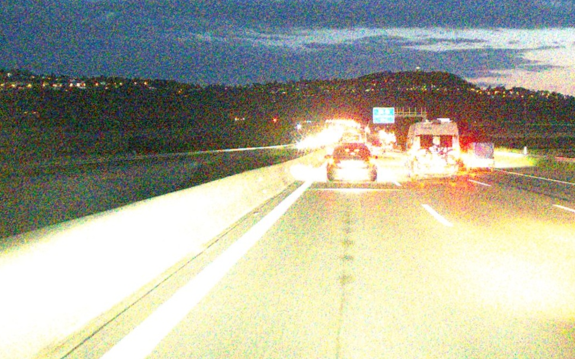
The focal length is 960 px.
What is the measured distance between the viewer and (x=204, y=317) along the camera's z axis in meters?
8.57

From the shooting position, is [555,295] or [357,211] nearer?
[555,295]

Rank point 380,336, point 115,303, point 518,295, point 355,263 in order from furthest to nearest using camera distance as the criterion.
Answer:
1. point 355,263
2. point 518,295
3. point 115,303
4. point 380,336

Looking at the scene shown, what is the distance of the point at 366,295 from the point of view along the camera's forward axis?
32.2 ft

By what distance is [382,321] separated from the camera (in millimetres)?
8350

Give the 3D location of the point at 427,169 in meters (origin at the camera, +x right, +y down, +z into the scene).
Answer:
(5.64, -0.36, 38.19)

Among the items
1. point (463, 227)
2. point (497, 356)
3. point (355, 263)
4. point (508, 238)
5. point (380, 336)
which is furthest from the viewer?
point (463, 227)

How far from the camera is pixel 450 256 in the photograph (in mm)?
13172

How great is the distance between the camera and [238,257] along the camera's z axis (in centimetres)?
1299

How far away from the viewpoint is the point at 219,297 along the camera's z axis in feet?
31.8

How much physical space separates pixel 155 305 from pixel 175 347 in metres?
1.83

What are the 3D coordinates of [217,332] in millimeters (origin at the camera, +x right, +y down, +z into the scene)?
(-562, 1187, 7913)

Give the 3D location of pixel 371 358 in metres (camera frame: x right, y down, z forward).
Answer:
(0.61, 1.23, 6.91)

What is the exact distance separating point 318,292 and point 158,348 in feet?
9.84

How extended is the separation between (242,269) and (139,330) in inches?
158

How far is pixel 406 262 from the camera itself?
12.4 meters

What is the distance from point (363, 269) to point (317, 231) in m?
5.01

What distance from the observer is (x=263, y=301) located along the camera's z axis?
9.39 meters

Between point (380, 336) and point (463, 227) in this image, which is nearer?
point (380, 336)

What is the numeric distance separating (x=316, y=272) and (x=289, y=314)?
2.82m

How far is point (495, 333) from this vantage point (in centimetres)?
778

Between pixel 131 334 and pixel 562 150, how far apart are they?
5999 cm
